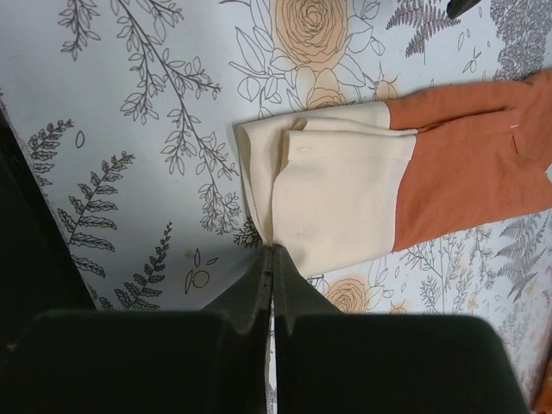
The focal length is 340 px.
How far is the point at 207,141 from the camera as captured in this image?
0.127m

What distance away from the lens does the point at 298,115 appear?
0.464ft

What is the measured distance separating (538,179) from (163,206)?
262 millimetres

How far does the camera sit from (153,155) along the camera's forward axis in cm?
11.8

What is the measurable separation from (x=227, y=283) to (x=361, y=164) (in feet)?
0.270

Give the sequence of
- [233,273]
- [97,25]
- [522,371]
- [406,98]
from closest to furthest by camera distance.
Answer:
[97,25]
[233,273]
[406,98]
[522,371]

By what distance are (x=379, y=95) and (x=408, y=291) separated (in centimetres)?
13.0

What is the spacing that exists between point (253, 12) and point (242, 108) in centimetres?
3.5

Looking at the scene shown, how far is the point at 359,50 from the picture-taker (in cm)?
15.6

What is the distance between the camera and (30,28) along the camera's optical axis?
93 millimetres

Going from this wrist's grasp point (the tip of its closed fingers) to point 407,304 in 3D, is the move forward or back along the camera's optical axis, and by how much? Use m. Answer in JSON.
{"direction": "forward", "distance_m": 0.078}

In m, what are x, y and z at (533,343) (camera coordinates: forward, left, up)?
(0.393, -0.301, -0.156)

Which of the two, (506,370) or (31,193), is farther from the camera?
(31,193)

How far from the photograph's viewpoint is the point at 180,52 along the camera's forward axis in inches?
4.52

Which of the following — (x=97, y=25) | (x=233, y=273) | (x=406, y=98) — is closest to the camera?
(x=97, y=25)

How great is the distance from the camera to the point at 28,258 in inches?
4.14

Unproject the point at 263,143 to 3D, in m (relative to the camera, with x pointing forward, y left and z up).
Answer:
(0.134, 0.005, 0.026)

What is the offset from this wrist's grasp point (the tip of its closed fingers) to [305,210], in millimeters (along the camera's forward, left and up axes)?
(3, -15, 19)

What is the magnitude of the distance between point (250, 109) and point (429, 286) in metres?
0.183

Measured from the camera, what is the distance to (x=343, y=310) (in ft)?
0.633

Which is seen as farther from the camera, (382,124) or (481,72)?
(481,72)

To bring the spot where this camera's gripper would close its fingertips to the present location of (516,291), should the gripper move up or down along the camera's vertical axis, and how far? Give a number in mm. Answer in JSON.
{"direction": "down", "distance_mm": 59}

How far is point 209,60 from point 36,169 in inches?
2.61

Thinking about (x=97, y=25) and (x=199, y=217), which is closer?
(x=97, y=25)

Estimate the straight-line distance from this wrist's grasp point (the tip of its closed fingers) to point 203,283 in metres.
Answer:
0.032

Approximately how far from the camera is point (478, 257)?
0.268 meters

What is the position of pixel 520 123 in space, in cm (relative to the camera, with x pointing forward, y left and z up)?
(23.1, -16.9, 6.0)
